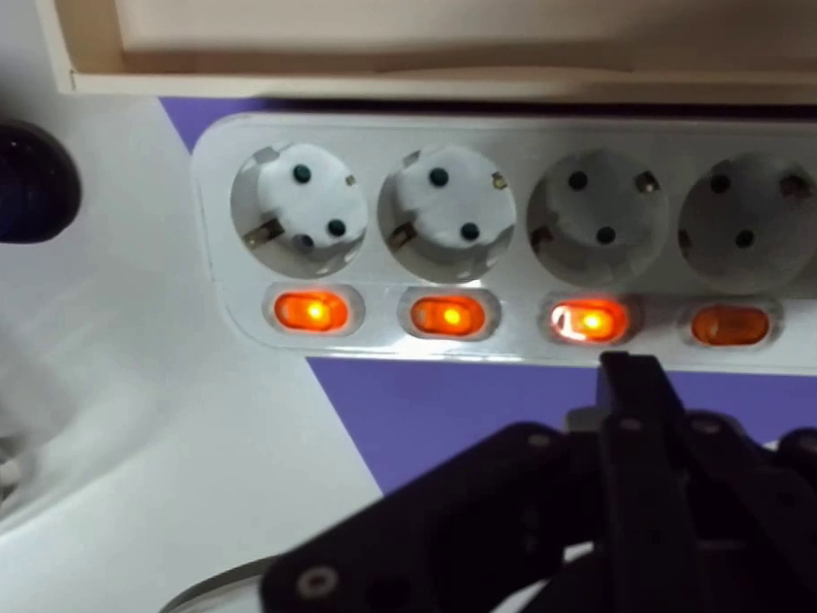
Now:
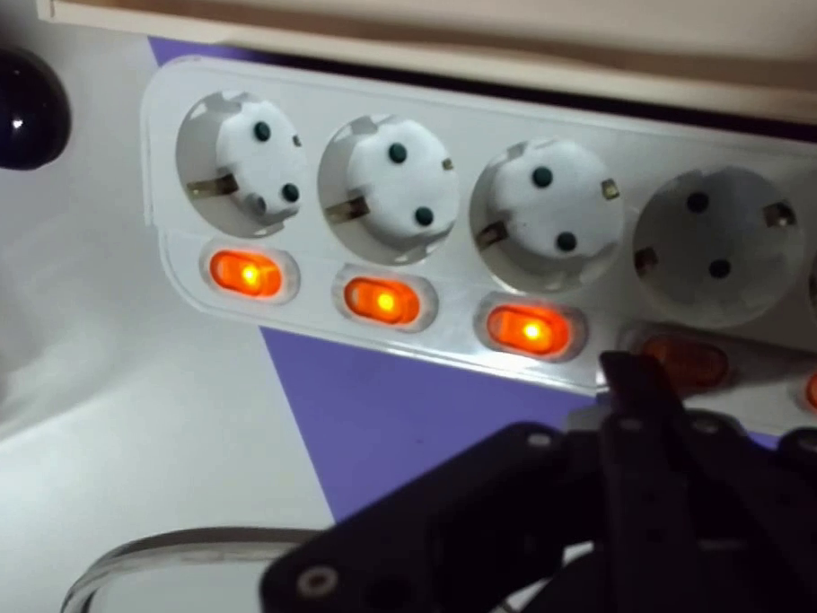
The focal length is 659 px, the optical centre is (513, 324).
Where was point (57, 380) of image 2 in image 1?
[95, 443]
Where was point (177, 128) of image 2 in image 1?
[230, 184]
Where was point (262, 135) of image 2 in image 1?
[302, 177]
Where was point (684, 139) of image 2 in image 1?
[716, 132]
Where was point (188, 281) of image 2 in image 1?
[251, 327]
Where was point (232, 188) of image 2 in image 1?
[277, 232]
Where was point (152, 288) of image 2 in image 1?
[187, 338]
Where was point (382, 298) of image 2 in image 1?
[449, 313]
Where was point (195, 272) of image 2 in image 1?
[259, 317]
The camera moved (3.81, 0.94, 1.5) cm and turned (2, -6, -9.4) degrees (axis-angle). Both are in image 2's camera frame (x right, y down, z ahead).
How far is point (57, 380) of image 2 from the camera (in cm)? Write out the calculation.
Match in image 1: (95, 443)
Lens distortion: small
Corrected for the turn = (95, 443) rotated by (-2, 6, 9.4) degrees = (170, 398)
Shift in x = 170 - 57 = 113 px
Pixels from centre = 170 - 513 = -343 px
Depth = (focal length · move right - pixels from centre · move ahead) / shift = (659 · 3.81 - (-343) · 1.5) / 113 = (2510.79 - (-514.5)) / 113 = 3025.29 / 113 = 26.8 cm
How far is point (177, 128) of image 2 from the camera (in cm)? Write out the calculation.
Match in image 1: (230, 184)
Lens distortion: small
Corrected for the turn = (230, 184) rotated by (-2, 6, 9.4) degrees = (333, 176)
Shift in x = 333 - 177 = 156 px
Pixels from centre = 333 - 513 = -180 px
Depth = (focal length · move right - pixels from centre · move ahead) / shift = (659 · 3.81 - (-180) · 1.5) / 156 = (2510.79 - (-270)) / 156 = 2780.79 / 156 = 17.8 cm
